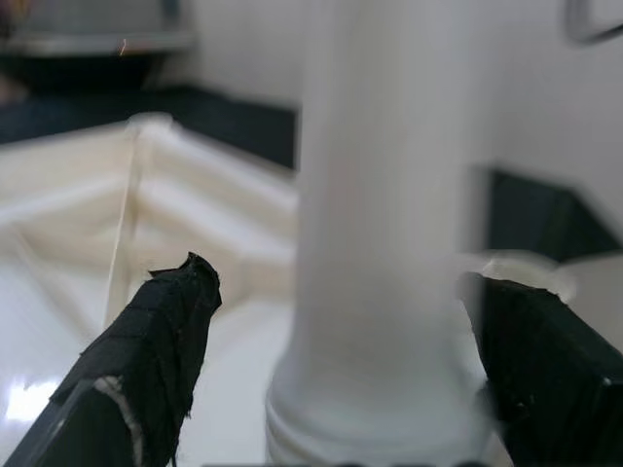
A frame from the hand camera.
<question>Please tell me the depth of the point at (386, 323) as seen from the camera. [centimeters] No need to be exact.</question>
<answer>8</answer>
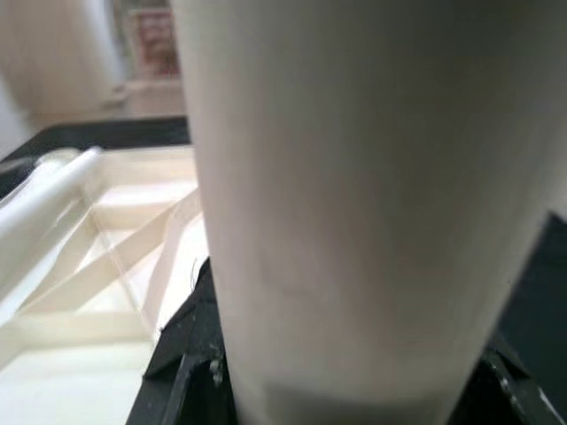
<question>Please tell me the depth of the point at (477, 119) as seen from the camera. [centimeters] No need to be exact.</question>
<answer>5</answer>
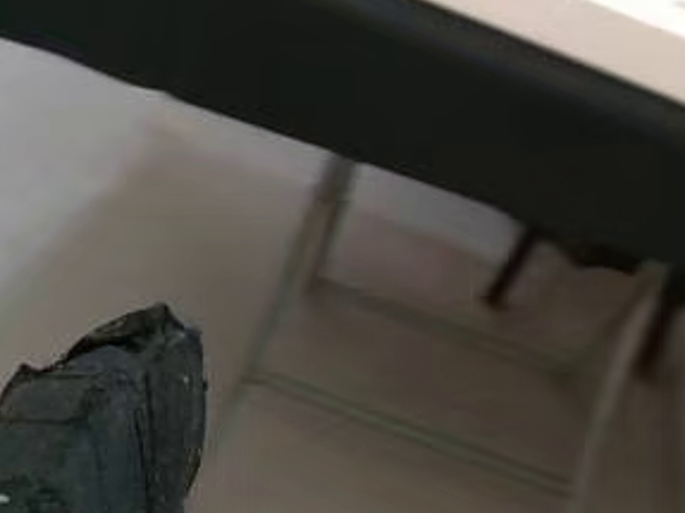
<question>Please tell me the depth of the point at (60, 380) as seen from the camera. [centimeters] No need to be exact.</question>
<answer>9</answer>
